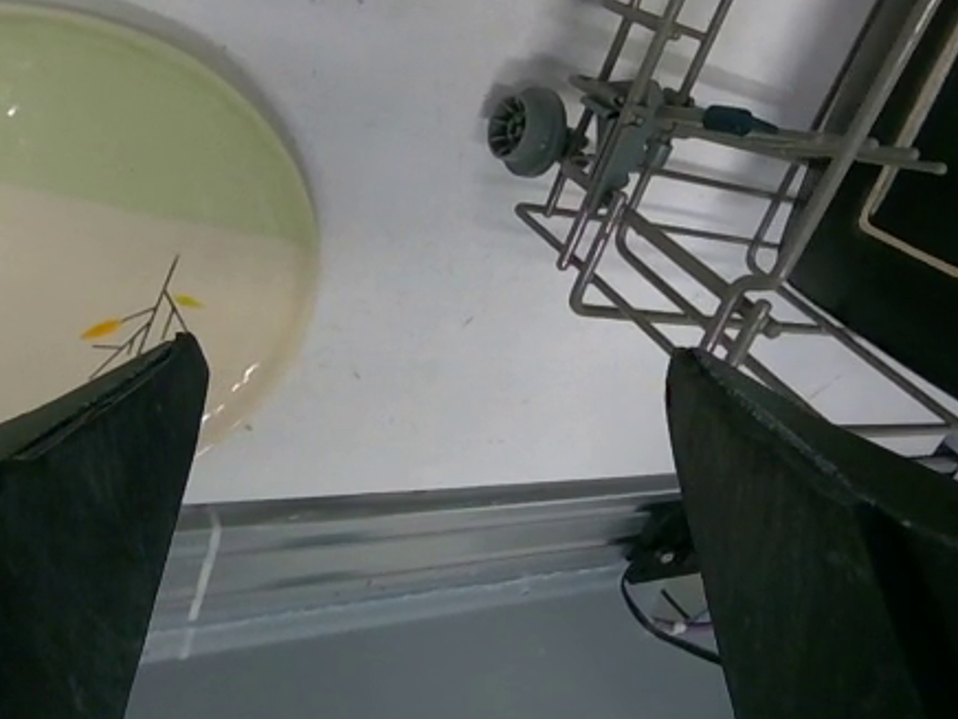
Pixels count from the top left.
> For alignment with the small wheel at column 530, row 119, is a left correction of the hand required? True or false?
false
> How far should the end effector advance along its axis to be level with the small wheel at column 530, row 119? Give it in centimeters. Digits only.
17
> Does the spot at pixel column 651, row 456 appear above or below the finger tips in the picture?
below
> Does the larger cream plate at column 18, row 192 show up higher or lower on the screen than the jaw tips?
higher
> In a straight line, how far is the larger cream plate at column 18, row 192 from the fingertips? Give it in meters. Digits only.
0.20
